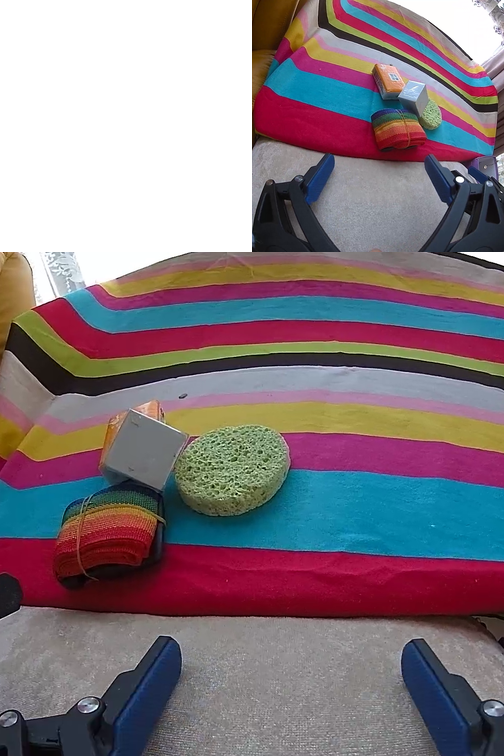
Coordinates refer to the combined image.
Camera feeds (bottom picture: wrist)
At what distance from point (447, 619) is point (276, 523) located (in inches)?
4.56

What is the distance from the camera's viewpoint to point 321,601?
0.496 ft

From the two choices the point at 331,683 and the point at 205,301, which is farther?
the point at 205,301

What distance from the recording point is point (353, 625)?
0.462 feet

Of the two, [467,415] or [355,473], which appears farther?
[467,415]

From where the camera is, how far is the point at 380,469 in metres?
0.20

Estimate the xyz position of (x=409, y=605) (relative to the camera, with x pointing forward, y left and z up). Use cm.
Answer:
(14.3, -8.1, -5.1)

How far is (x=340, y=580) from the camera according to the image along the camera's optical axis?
0.16 meters

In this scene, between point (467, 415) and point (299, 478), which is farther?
point (467, 415)

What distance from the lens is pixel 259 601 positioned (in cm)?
15.7

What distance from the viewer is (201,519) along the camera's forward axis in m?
0.20

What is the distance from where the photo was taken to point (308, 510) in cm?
19.2

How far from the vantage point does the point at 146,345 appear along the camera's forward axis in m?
0.44

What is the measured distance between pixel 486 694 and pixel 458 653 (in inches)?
1.10

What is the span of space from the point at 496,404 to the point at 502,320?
0.905 ft

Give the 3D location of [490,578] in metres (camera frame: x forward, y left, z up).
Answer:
(0.137, -0.133, -0.038)

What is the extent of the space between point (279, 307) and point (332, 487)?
1.242 feet
